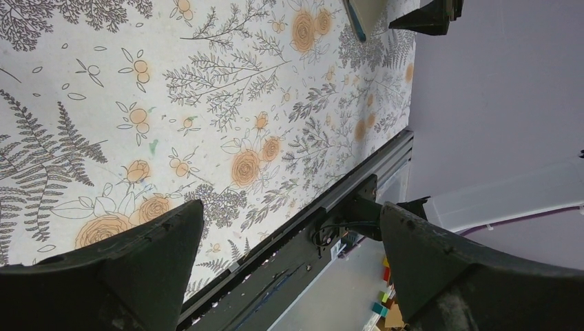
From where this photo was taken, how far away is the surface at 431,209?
Depth: 0.433 m.

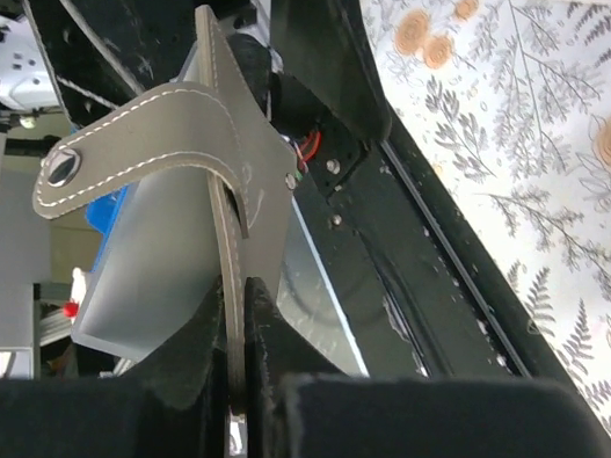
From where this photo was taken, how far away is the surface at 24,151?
Depth: 1.312 m.

